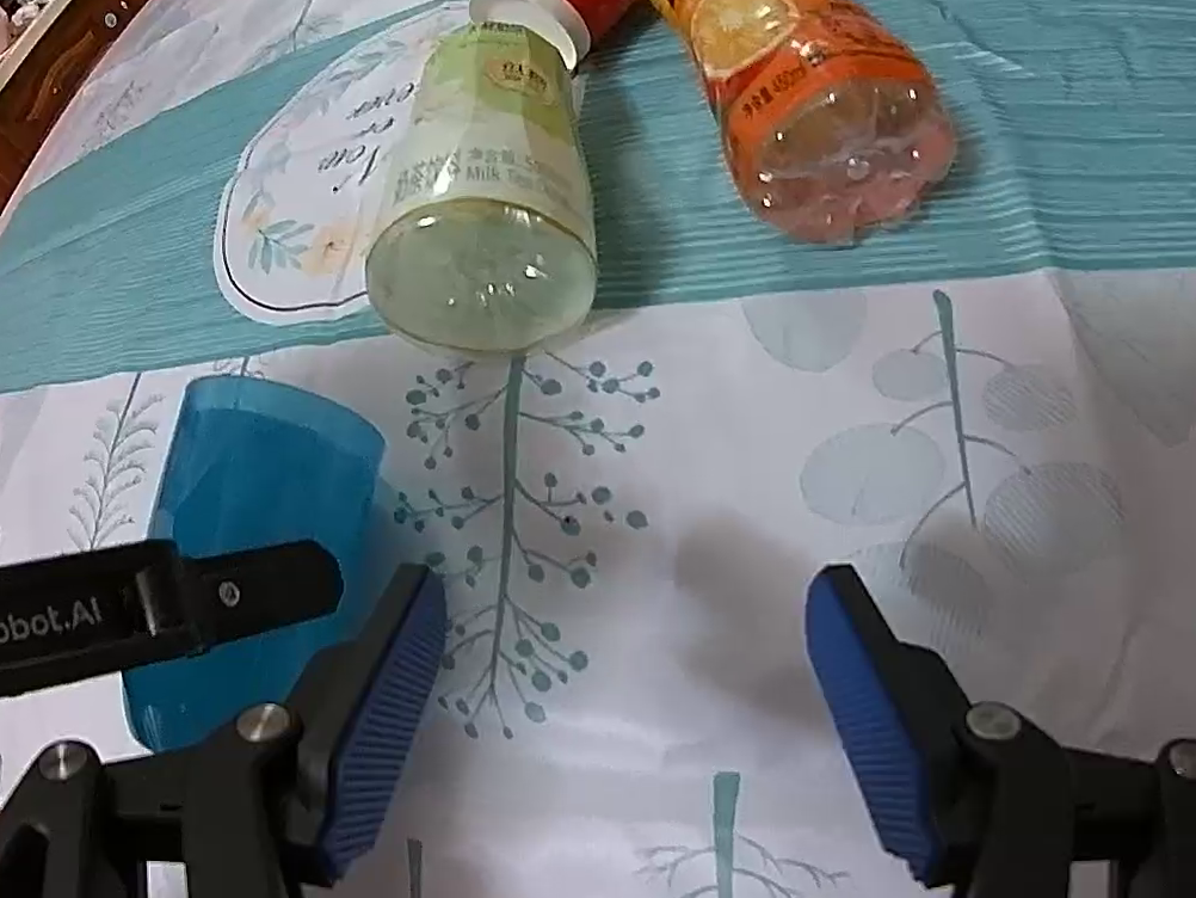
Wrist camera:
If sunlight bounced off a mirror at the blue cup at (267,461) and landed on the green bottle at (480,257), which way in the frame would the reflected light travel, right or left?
Right.
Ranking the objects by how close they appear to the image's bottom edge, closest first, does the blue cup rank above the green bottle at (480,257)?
Yes.
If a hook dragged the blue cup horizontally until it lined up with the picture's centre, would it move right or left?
Right.
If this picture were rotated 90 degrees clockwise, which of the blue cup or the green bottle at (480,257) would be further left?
The blue cup.
